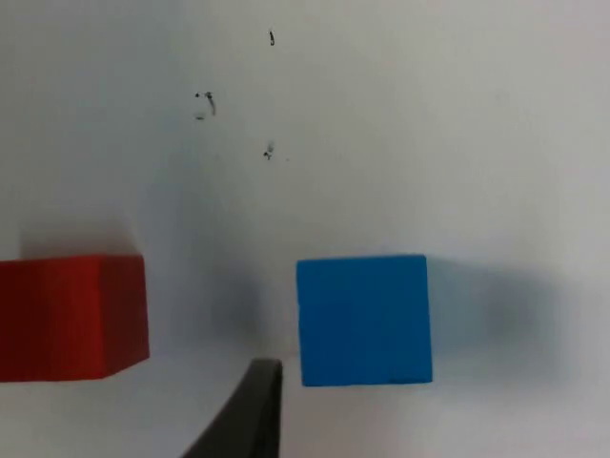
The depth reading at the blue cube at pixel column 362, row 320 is two hundred twenty-one millimetres.
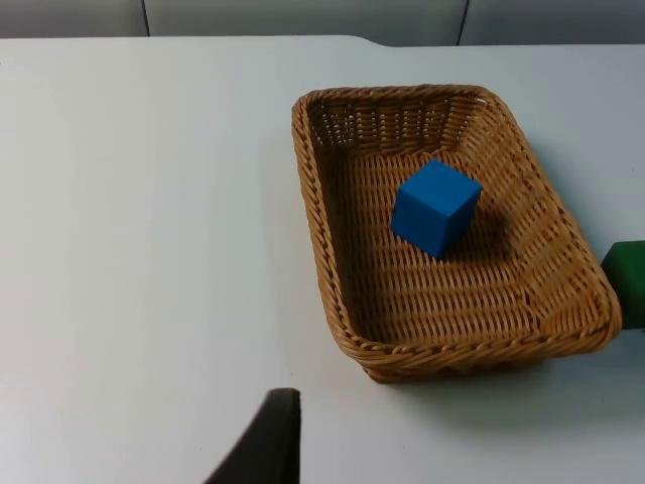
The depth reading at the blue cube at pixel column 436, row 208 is four hundred seventy-nine millimetres.
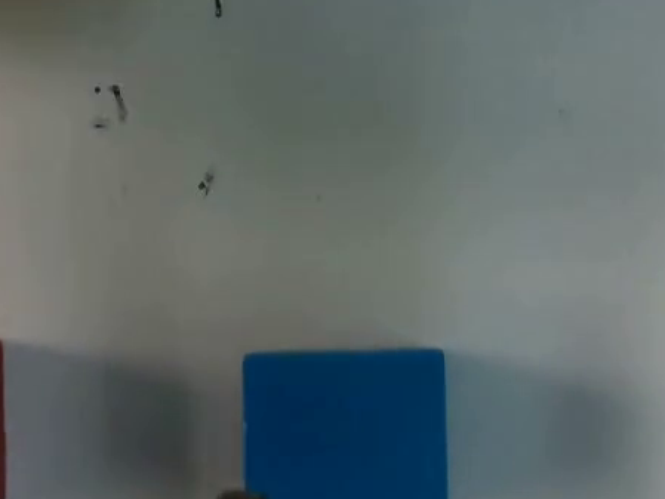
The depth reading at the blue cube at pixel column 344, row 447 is two hundred eighteen millimetres.
